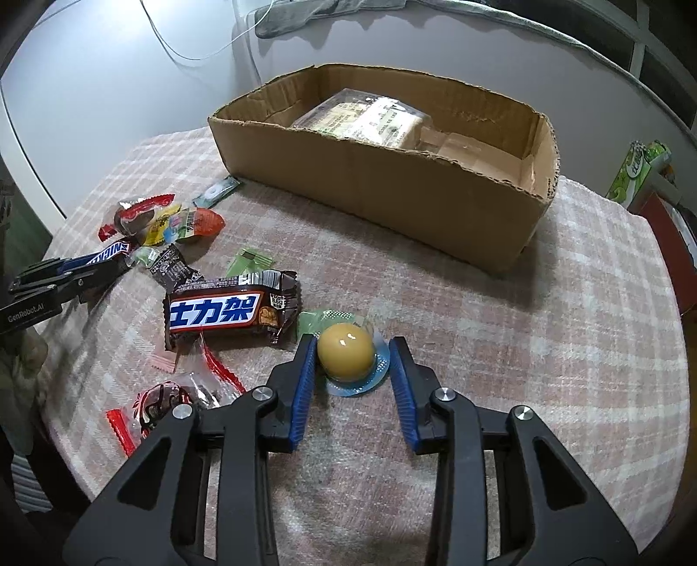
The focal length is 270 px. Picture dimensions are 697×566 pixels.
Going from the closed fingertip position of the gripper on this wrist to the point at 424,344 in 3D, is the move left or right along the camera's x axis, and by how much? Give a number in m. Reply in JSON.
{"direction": "right", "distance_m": 0.037}

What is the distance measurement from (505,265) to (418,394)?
0.327ft

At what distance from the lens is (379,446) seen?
10.0 centimetres

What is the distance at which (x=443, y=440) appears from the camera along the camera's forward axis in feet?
0.207

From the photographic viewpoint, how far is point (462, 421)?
0.063 metres

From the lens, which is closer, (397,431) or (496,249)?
(397,431)

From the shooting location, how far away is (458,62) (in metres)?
0.429

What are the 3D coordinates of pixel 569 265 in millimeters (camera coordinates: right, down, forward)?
(159, -7, 146)

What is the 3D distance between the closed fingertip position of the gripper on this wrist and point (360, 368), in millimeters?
20

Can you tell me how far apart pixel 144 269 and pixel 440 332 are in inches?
8.51

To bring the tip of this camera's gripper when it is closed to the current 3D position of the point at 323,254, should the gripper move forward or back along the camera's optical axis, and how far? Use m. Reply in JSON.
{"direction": "forward", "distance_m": 0.035}

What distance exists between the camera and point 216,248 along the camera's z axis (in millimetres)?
175

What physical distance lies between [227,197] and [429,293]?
17.8 cm

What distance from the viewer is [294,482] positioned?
91 millimetres

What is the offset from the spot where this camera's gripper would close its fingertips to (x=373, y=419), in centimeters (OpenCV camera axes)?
(1.0, 2.8, -2.2)

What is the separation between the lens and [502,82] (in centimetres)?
42.4

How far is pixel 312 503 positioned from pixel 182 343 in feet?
0.350

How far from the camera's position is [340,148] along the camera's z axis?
0.430 ft

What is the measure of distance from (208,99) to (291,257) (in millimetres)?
630

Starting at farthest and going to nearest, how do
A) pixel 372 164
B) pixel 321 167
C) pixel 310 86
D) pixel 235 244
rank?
1. pixel 310 86
2. pixel 235 244
3. pixel 321 167
4. pixel 372 164

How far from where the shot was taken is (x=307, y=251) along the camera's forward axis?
0.167m

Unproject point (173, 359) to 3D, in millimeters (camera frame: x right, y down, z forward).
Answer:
(-100, 48, 124)

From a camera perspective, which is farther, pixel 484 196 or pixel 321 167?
pixel 321 167

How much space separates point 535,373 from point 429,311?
7.0 centimetres

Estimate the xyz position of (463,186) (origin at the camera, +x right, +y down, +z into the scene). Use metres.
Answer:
(0.052, -0.041, 0.111)

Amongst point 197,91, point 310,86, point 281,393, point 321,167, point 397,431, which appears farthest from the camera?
point 197,91

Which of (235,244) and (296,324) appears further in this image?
(235,244)
